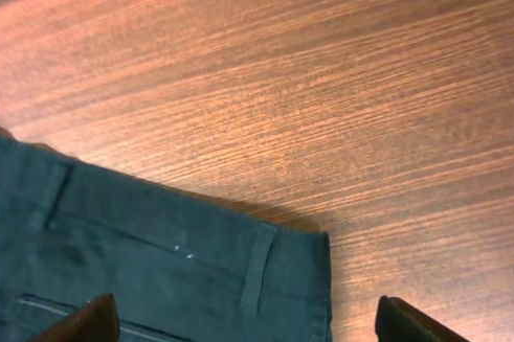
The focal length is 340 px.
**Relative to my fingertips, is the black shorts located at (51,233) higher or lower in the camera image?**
higher

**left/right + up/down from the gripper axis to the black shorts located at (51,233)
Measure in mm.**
left 142 and down 56

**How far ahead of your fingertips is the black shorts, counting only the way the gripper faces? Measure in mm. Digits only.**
128

